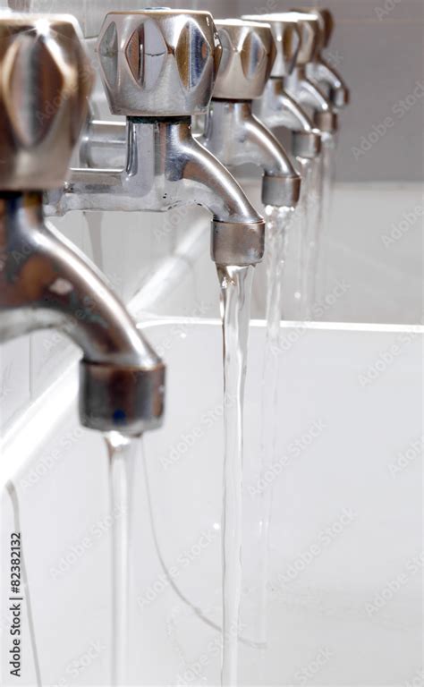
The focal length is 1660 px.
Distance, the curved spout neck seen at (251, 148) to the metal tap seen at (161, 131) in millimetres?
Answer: approx. 148 millimetres
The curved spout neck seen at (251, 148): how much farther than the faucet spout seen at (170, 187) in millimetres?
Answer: approx. 128 millimetres
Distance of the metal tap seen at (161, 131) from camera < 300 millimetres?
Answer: nope
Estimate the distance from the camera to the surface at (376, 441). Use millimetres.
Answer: approx. 1132 millimetres
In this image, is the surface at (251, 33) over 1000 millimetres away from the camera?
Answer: nope
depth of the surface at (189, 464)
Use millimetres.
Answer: approx. 1095 millimetres
